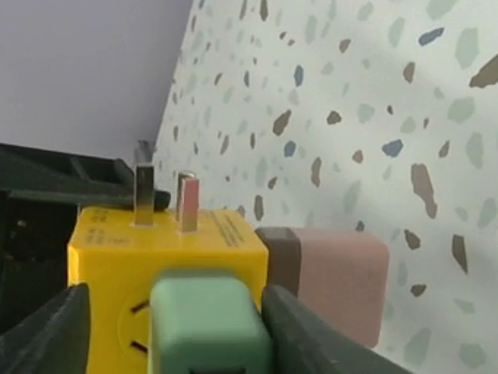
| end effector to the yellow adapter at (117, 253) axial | 11 millimetres |
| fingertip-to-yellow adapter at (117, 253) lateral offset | 15 millimetres to the left |
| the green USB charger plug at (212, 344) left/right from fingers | 8 millimetres to the right |
